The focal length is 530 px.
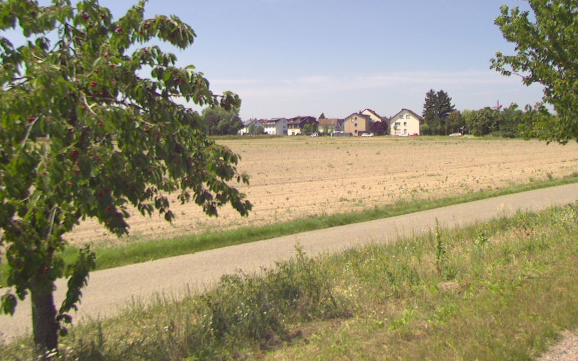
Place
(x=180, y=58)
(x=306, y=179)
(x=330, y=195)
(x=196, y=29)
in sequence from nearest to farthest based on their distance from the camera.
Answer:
(x=196, y=29) → (x=180, y=58) → (x=330, y=195) → (x=306, y=179)

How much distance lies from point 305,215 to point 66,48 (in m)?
13.3

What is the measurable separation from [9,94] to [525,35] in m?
13.4

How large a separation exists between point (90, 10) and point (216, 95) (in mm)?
1257

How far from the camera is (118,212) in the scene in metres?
17.4

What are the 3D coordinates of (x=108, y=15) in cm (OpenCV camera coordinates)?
(-160, -140, 454)

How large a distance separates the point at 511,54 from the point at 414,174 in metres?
15.1

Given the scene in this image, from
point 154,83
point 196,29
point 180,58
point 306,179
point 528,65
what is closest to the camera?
point 196,29

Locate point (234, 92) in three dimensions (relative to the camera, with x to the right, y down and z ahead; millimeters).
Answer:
(-492, -770, 4781)

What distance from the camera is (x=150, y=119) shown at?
15.5 feet

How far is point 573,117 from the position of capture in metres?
14.3

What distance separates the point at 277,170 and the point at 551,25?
64.4 feet

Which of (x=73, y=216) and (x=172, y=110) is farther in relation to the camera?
(x=73, y=216)

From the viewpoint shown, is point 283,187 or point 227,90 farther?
point 283,187

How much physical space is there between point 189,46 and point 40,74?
1.35 meters

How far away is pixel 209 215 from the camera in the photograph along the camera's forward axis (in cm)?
1705

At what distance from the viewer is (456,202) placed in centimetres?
1933

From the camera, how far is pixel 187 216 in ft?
55.1

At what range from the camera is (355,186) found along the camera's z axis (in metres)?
24.9

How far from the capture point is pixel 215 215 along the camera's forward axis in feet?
56.0

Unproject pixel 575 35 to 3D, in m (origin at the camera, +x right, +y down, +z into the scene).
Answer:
(7.80, -3.81, 14.35)

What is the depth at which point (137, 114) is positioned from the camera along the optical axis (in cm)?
414

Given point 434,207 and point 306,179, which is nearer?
point 434,207
